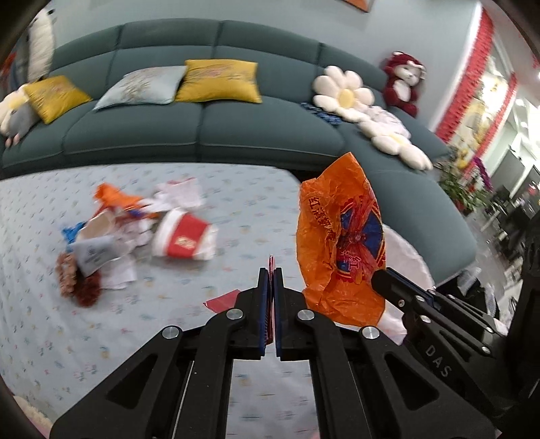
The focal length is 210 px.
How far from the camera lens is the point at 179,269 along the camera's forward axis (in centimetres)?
28.8

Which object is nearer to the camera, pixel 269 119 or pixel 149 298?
pixel 149 298

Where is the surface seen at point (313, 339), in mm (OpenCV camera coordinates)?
(16, 46, 69)

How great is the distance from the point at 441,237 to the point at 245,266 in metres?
0.765

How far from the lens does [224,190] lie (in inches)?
16.83

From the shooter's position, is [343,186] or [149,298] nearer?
[343,186]

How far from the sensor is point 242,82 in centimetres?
86.1

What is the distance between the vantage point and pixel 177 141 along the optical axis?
2.421 feet

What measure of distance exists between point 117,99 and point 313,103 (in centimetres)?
116.6

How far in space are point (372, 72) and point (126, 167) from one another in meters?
1.793

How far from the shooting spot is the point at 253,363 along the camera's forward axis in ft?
0.738

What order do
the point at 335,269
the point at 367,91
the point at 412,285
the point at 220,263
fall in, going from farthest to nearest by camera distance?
the point at 367,91, the point at 220,263, the point at 335,269, the point at 412,285

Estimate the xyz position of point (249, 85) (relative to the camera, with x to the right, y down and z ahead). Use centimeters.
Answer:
(-10.6, -67.4, 89.0)

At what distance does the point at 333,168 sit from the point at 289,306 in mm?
137

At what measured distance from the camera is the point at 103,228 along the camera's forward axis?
23.6cm

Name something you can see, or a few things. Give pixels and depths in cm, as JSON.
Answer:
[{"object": "floral tablecloth", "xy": [236, 209], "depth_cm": 40.0}, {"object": "grey pouch", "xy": [93, 252], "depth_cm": 20.5}, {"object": "green sofa", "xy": [203, 132], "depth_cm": 75.9}]

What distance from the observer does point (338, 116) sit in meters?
1.146

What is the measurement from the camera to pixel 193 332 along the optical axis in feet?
0.236
